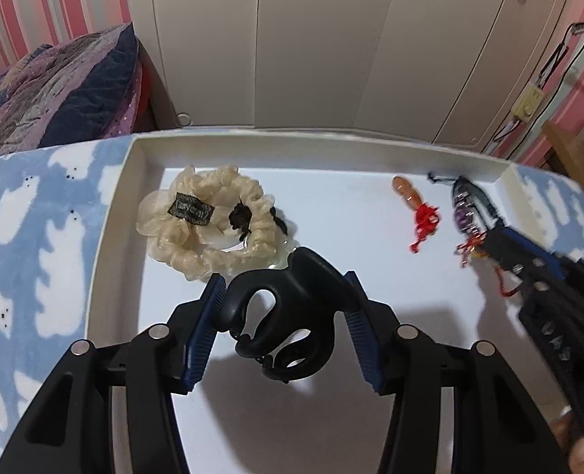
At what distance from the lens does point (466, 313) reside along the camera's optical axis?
168 mm

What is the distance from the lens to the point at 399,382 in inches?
2.60

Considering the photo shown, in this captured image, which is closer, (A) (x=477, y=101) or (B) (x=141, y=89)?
(B) (x=141, y=89)

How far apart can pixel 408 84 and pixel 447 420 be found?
1042 millimetres

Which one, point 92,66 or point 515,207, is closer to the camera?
point 515,207

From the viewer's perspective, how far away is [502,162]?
200 mm

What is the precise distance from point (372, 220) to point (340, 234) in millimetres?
27

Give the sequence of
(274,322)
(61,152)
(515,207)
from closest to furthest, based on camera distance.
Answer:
(274,322), (61,152), (515,207)

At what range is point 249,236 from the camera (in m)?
0.146

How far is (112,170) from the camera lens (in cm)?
17.9

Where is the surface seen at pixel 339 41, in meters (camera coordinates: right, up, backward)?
(0.157, 0.611, -0.708)

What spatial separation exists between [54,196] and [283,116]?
0.936 metres

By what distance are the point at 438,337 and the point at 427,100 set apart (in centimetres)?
105.4

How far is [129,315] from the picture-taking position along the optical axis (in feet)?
0.455

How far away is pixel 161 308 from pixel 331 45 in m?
0.889

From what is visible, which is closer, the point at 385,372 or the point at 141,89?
the point at 385,372

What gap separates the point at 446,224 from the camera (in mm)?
198

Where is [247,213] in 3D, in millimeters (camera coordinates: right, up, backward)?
(-25, 13, -153)

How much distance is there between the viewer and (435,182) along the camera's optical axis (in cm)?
21.3

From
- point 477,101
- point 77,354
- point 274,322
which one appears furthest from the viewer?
point 477,101

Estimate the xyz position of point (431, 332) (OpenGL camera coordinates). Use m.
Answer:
(0.092, -0.065, -0.160)

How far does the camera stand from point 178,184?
157 millimetres

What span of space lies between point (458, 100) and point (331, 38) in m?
0.603
